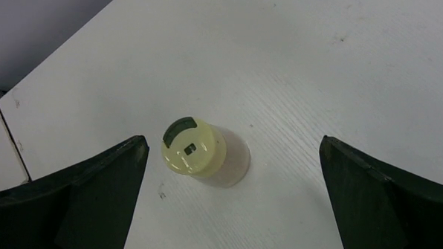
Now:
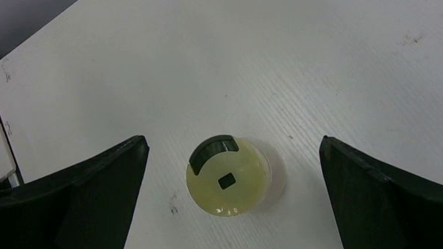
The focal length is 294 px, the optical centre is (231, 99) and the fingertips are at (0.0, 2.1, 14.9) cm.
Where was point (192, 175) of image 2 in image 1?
[165, 148]
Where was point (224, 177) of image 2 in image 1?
[188, 146]
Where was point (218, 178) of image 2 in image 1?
[185, 147]
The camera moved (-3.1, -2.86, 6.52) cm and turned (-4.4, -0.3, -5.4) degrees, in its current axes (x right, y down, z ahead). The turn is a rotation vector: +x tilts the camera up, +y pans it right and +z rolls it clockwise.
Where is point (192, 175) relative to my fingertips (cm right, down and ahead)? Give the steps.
Match in image 1: (165, 148)
Lens distortion: small
With the camera's turn undone = (165, 148) rotated by (4.4, 0.3, 5.4) degrees = (164, 119)
Disparity in y = 119 - 175 = -56 px
Pixels from centre = 119 - 99 = 20 px
Depth = (focal length · move down - pixels from centre · move ahead) / disparity = (294 · (-2.86) - 20 · 6.52) / (-56) = (-840.84 - 130.4) / (-56) = -971.24 / (-56) = 17.3 cm
Right of the camera = (x - centre x) · depth / focal length = (192 - 231) · 17.3 / 294 = -2.3 cm
Down from the camera = (y - centre y) · depth / focal length = (175 - 99) · 17.3 / 294 = 4.5 cm
From the fingertips = (right, down, depth) - fingertips = (-2.3, 4.5, 17.3) - (0.0, 2.1, 14.9) = (-2.3, 2.4, 2.4) cm
Is that point where the fingertips would close? no
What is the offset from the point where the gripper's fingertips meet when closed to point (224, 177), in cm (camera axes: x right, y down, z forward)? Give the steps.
Match in image 1: (188, 146)
Lens distortion: small
With the camera's turn undone = (188, 146) rotated by (4.4, 0.3, 5.4) degrees = (187, 119)
Disparity in y = 119 - 177 = -58 px
Pixels from centre = 119 - 99 = 20 px
Depth = (focal length · move down - pixels from centre · move ahead) / disparity = (294 · (-2.86) - 20 · 6.52) / (-58) = (-840.84 - 130.4) / (-58) = -971.24 / (-58) = 16.7 cm
Right of the camera = (x - centre x) · depth / focal length = (224 - 231) · 16.7 / 294 = -0.4 cm
Down from the camera = (y - centre y) · depth / focal length = (177 - 99) · 16.7 / 294 = 4.4 cm
From the fingertips = (right, down, depth) - fingertips = (-0.4, 4.4, 16.7) - (0.0, 2.1, 14.9) = (-0.4, 2.3, 1.8) cm
Is that point where the fingertips would close? no
